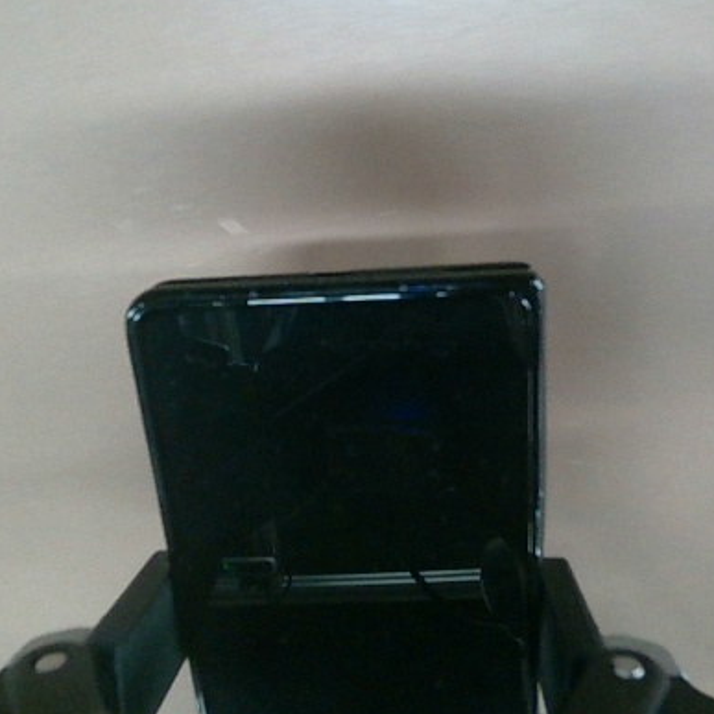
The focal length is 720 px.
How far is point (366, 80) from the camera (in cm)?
17.7
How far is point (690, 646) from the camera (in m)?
0.235
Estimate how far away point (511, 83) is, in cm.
17.6
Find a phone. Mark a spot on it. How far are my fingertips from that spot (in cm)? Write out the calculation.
Where the fingertips would meet: pixel (367, 583), depth: about 16.4 cm
Phone: pixel (342, 421), depth: about 12.5 cm
Forward = object depth - fingertip depth = 12.5 - 16.4 = -3.9 cm
Right of the fingertips: about -0.2 cm
Down from the fingertips: about -4.3 cm
Distance = sqrt(forward^2 + right^2 + down^2) = sqrt((-3.9)^2 + (-0.2)^2 + (-4.3)^2) = 5.8 cm
